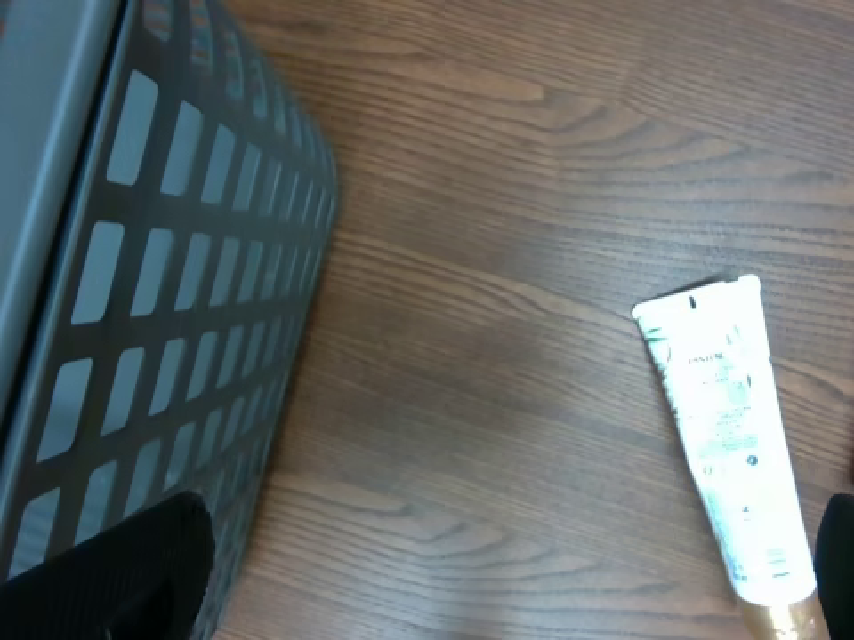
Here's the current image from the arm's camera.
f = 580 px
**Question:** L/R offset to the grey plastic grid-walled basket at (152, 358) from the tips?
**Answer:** 4.3 inches to the left

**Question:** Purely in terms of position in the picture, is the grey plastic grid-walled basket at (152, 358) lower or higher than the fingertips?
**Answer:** higher

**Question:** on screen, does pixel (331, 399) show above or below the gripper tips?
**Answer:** above

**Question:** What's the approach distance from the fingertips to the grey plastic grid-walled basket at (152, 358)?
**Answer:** 3.3 inches

